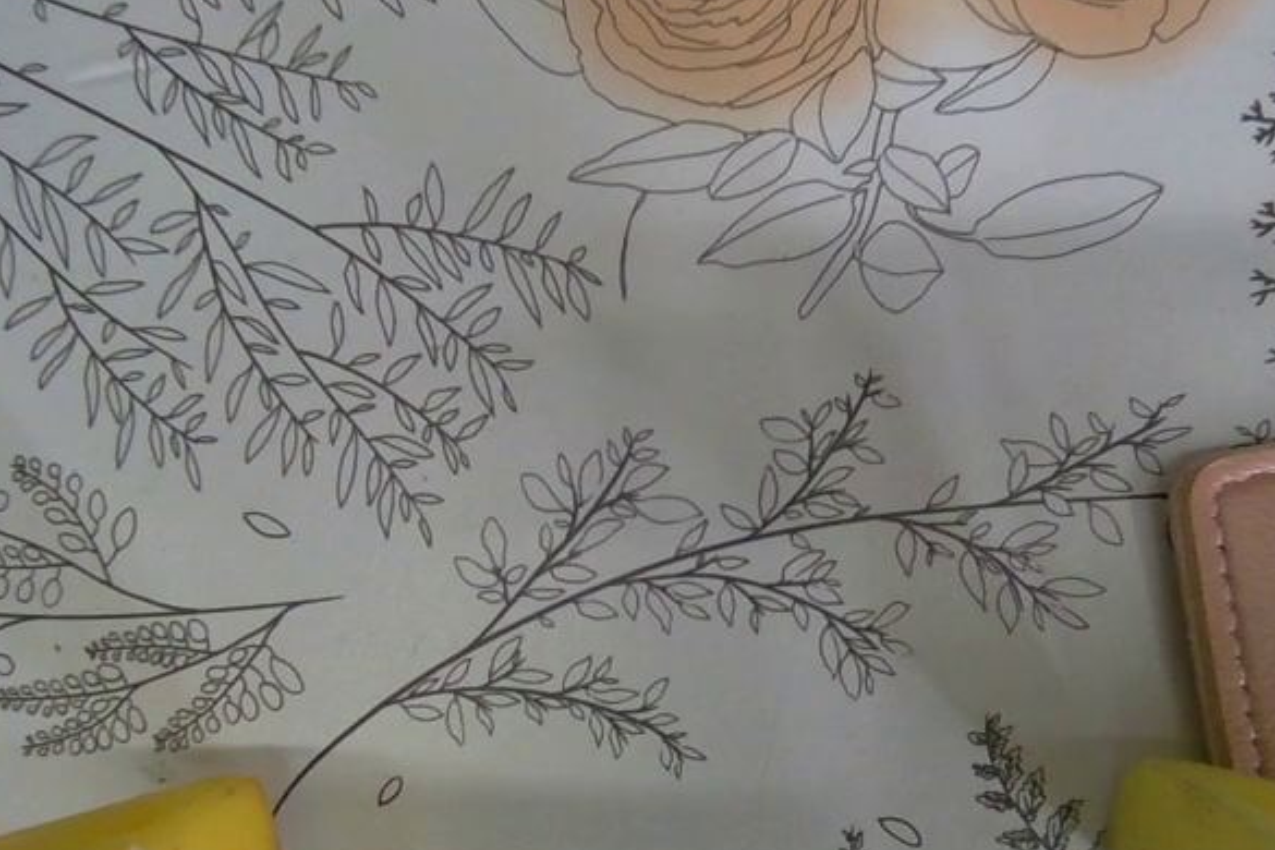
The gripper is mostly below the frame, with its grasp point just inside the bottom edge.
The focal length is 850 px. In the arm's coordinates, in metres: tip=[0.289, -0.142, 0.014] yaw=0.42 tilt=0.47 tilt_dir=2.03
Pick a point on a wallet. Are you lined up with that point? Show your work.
Wallet: pixel (1269, 521)
Going straight down, the gripper lands at: (695, 805)
Error right in the image ≈ 0.061 m
Error up in the image ≈ 0.031 m
Image right, in the arm's axes = (cos(yaw), sin(yaw)) = (cos(0.42), sin(0.42)) = (0.913, 0.408)
Image up, in the arm's axes = (-sin(yaw), cos(yaw)) = (-0.408, 0.913)
Move = error right × image right + error up × image up = 0.061 × (0.913, 0.408) + 0.031 × (-0.408, 0.913) = (0.043, 0.053) m
Target = tip + move = (0.289, -0.142) + (0.043, 0.053) = (0.332, -0.089) m
Length of the move = √(0.043² + 0.053²) = 0.068 m
Lined up (within 0.02 m)? 0.068 ≥ 0.02, so no
